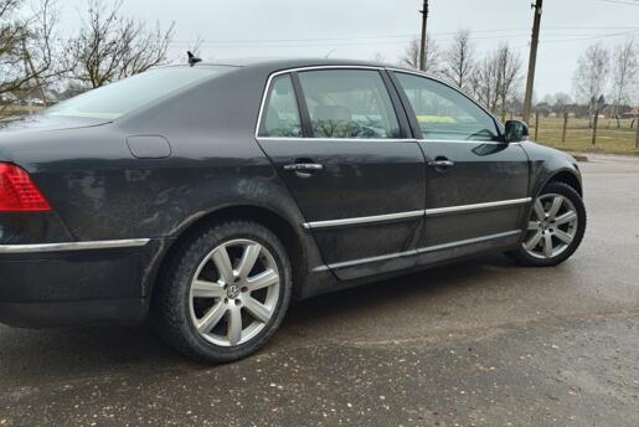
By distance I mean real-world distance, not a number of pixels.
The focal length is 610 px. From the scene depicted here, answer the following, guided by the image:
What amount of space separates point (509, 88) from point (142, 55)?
79.6 ft

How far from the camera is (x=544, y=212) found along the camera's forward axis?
4941 millimetres

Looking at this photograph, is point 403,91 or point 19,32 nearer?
point 403,91

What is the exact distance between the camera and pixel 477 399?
270 centimetres

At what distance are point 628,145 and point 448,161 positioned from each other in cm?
2911

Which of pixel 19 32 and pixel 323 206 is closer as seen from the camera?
pixel 323 206

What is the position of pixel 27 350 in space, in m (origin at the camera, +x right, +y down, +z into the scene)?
(-1.51, 0.71, 3.08)

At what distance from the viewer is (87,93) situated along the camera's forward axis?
3.75m

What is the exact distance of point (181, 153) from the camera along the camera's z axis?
2.75 m

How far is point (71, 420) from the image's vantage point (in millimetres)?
2407

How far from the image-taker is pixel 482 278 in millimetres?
4723

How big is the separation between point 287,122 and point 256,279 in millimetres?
840

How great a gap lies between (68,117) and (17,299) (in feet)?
3.42

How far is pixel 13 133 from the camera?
8.35ft

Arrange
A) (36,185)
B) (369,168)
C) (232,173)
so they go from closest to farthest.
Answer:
(36,185), (232,173), (369,168)

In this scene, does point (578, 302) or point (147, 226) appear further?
point (578, 302)

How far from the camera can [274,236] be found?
3117mm

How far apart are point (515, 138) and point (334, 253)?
1.90 metres

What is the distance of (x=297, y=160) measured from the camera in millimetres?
3148

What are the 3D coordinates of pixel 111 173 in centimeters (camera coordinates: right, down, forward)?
(-87, -17, 253)

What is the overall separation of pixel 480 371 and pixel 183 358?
1466 mm

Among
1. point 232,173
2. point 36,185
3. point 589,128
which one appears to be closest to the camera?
point 36,185

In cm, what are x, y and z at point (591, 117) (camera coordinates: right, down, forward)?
(1802, -637, 4213)
